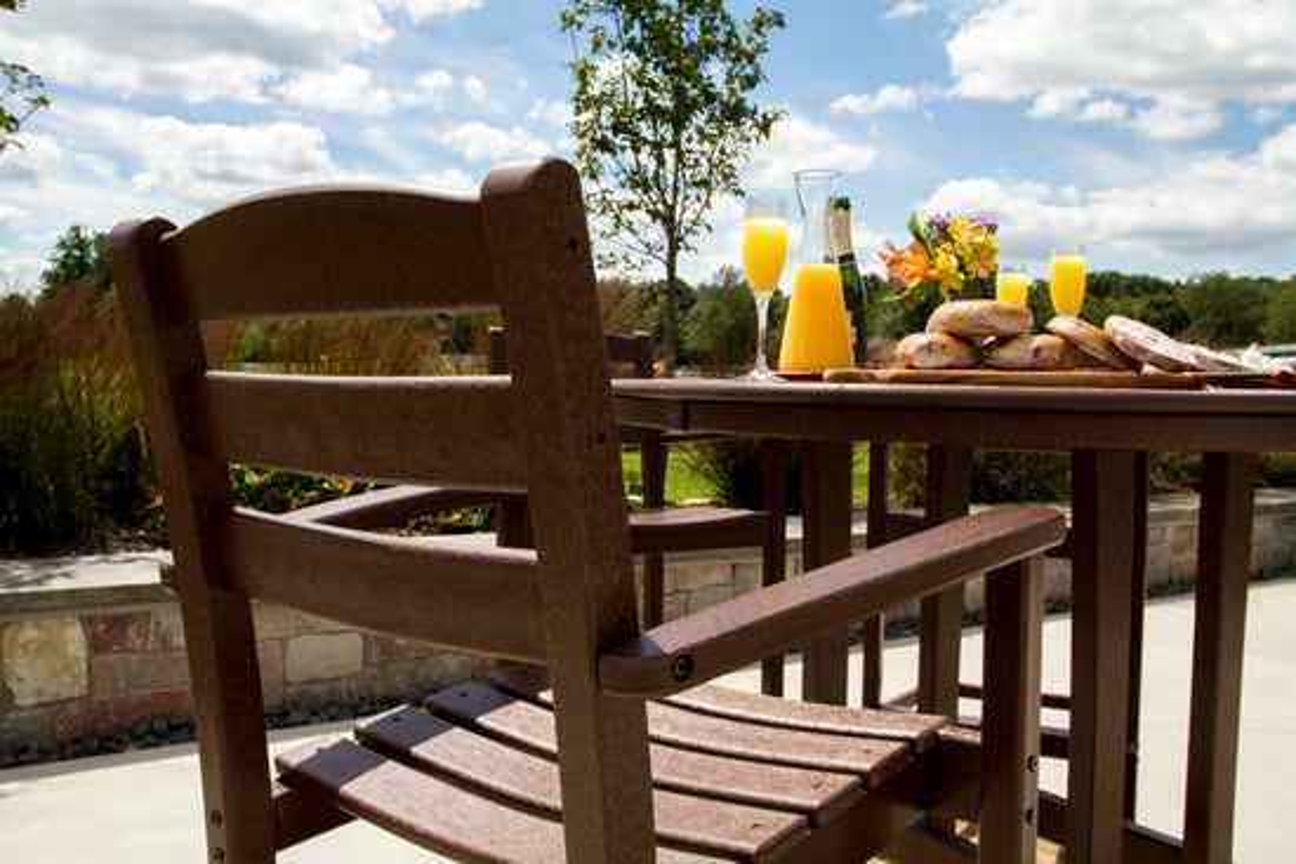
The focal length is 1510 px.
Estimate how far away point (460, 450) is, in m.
1.144
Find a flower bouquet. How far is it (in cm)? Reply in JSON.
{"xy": [946, 257], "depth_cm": 205.5}
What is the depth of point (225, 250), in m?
1.237
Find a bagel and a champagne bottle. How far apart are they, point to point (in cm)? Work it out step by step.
Bagel: at (981, 318), depth ≈ 169.3 cm
Champagne bottle: at (851, 278), depth ≈ 209.5 cm
Gap in the image plane ≈ 12.5 cm
Depth gap = 209.5 - 169.3 = 40.2 cm
Straight-line distance = √(gap in the image plane² + depth gap²) = √(12.5² + 40.2²) = 42.1 cm
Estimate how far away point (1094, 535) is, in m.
1.548
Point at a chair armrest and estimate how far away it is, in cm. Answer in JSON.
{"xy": [821, 601], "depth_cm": 116.6}
